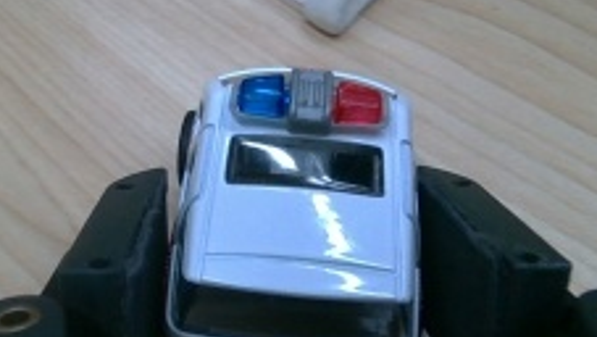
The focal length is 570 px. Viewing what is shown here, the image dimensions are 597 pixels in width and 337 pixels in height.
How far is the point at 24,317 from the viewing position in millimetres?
62

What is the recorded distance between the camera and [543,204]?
128 mm

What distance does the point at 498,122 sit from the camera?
0.139 metres

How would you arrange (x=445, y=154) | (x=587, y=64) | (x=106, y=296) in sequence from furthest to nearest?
(x=587, y=64), (x=445, y=154), (x=106, y=296)

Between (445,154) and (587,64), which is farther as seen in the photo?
(587,64)

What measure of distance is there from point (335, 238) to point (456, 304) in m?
0.019

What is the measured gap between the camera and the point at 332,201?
3.18 inches

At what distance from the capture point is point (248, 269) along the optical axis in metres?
0.074

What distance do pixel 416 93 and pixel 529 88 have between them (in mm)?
29

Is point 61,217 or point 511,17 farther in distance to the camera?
point 511,17

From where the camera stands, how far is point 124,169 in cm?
11.8

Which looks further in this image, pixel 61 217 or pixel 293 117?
pixel 61 217

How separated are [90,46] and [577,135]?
11.7cm

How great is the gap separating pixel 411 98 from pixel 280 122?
60 millimetres

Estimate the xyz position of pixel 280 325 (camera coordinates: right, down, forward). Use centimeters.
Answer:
(-0.3, 2.1, 7.5)

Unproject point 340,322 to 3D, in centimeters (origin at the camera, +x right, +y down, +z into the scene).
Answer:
(0.5, 2.0, 7.6)

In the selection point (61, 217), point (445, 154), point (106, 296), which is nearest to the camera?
point (106, 296)

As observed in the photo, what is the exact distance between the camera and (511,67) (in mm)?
148

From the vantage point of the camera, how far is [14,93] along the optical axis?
124mm

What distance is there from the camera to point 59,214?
0.111 metres

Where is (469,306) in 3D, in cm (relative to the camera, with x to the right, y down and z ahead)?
(2.2, 1.8, 7.6)

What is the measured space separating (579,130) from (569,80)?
15mm

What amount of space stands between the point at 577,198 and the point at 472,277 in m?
0.066
